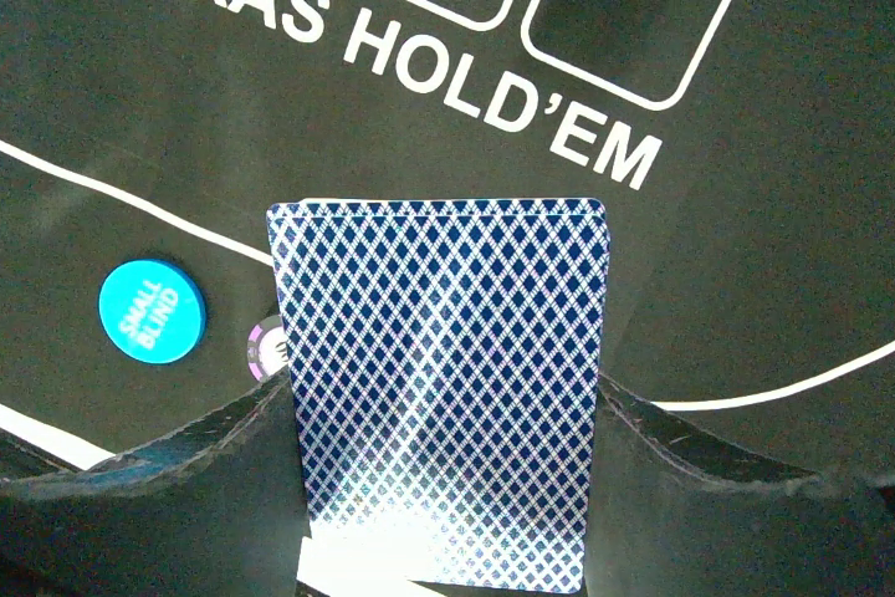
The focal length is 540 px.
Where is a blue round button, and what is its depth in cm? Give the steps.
Pixel: (152, 310)
Edge pixels: (100, 312), (204, 312)
Apparent size = 204 - 100 = 104 px
Real size ≈ 5.1 cm
Distance = focal length × real size / apparent size = 540 × 5.1 / 104 = 26.5 cm
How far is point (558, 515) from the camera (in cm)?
11.6
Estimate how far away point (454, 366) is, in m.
0.107
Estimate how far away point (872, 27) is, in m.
0.206
